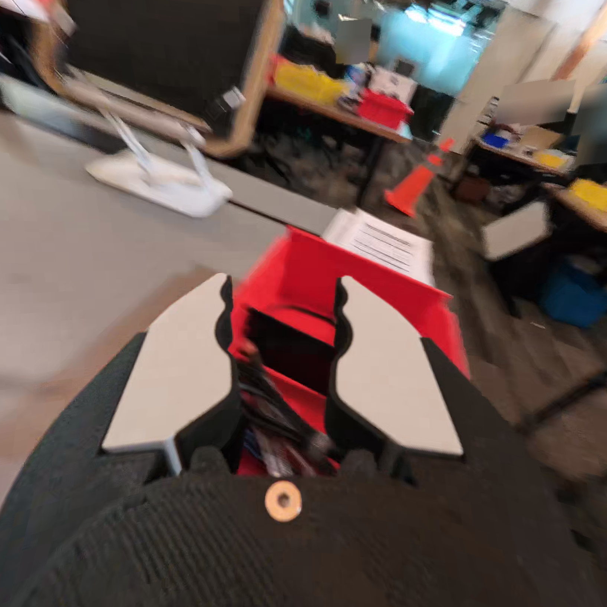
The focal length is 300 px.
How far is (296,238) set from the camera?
1.261 ft

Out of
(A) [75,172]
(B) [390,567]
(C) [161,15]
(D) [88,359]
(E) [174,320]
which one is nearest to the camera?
(B) [390,567]

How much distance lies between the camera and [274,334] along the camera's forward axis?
0.301m

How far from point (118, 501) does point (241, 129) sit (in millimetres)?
482

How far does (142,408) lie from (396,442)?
0.057m

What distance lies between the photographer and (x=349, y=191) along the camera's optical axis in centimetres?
302.9

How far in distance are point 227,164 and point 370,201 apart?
150.2 cm

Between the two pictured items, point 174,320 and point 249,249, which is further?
point 249,249

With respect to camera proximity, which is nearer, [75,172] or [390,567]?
[390,567]

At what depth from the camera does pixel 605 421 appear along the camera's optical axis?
63.64 inches

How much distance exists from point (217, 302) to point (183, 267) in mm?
350

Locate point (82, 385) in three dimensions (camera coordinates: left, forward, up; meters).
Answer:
(0.205, 0.266, -0.075)

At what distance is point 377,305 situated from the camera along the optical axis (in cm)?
11.0

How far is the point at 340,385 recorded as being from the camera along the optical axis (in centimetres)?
7.8

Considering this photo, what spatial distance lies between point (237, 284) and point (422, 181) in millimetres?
2930

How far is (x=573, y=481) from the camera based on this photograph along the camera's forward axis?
1284mm

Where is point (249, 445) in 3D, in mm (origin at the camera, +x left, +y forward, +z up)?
(49, 265, -125)

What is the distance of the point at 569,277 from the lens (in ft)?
7.253

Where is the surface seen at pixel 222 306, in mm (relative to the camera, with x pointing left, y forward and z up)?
(29, 103, -1)

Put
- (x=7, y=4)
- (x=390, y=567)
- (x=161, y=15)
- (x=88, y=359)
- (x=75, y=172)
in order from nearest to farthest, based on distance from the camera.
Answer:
(x=390, y=567) → (x=88, y=359) → (x=161, y=15) → (x=75, y=172) → (x=7, y=4)

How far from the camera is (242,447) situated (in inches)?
10.49

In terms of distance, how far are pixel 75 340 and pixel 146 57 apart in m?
0.406

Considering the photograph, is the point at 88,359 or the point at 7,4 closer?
the point at 88,359
